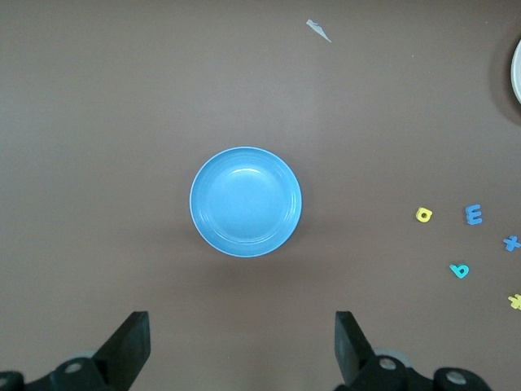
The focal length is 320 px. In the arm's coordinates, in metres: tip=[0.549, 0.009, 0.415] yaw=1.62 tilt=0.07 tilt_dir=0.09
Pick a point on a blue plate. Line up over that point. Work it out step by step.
Blue plate: at (245, 193)
Going straight down, the gripper lands at: (256, 196)
Error right in the image ≈ -0.021 m
Error up in the image ≈ 0.007 m
Image right, in the arm's axes = (cos(yaw), sin(yaw)) = (cos(1.62), sin(1.62)) = (-0.049, 0.999)
Image up, in the arm's axes = (-sin(yaw), cos(yaw)) = (-0.999, -0.049)
Move = error right * image right + error up * image up = -0.021 * (-0.049, 0.999) + 0.007 * (-0.999, -0.049) = (-0.006, -0.021) m
Target = tip + move = (0.549, 0.009) + (-0.006, -0.021) = (0.543, -0.012) m
Distance to move = sqrt((-0.006)^2 + (-0.021)^2) = 0.022 m
Already lined up (within 0.02 m)? 0.022 >= 0.02, so no
